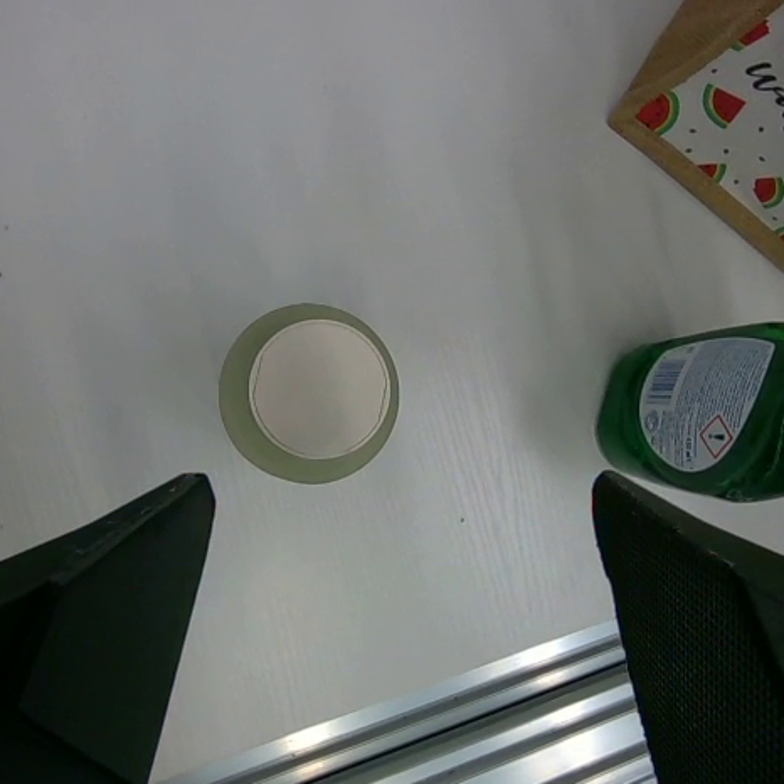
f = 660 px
[request] would 1 inch of forward travel leave the gripper short of the pale grey-white cylinder at (308, 392)
[reply] Yes
[request] In which lateral direction, left or right, does the pale grey-white cylinder at (308, 392) sit relative to the gripper?
[reply] Left
